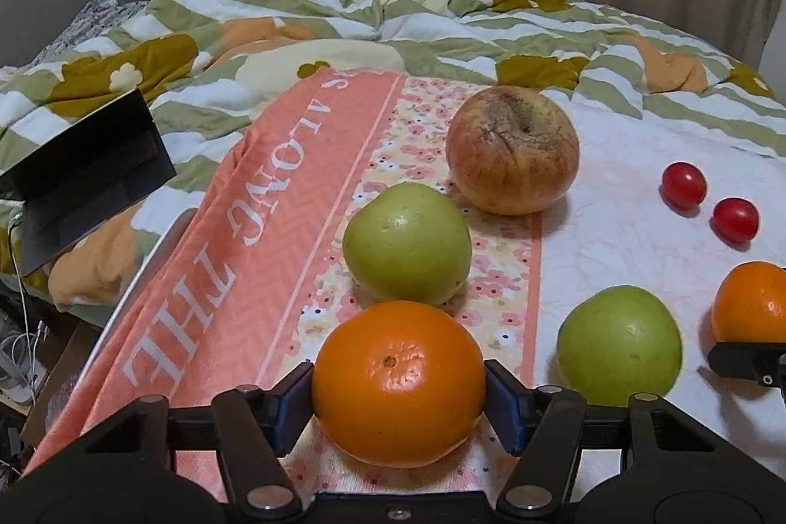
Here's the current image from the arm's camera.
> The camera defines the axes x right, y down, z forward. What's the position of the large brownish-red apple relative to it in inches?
(2.1, -2.3, 7.7)
